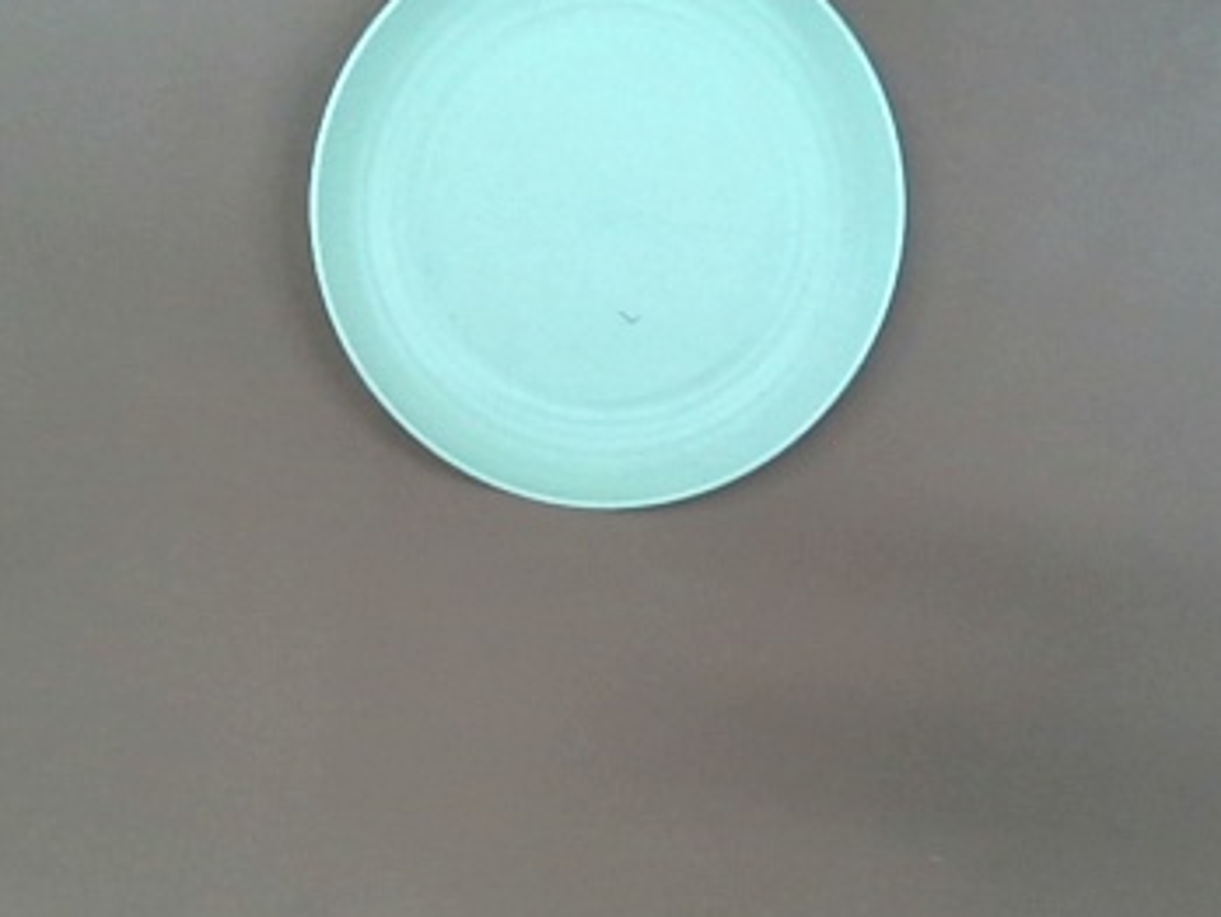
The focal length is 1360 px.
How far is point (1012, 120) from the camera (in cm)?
52.5
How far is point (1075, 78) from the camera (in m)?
0.522
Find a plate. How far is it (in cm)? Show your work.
Pixel: (607, 204)
Edge pixels: (313, 206), (904, 206)
Size in the image = 904 - 313 = 591 px
Real size: about 22.5 cm
Distance from the camera = focal length * real size / size in the image = 1360 * 22.5 / 591 = 51.8 cm
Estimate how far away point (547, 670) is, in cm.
57.3
